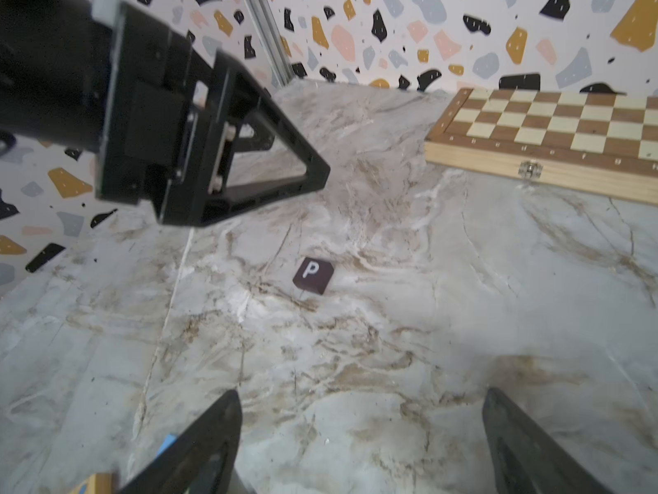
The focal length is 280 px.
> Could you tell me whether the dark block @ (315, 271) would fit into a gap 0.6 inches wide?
No
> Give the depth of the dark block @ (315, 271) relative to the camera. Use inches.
11.0
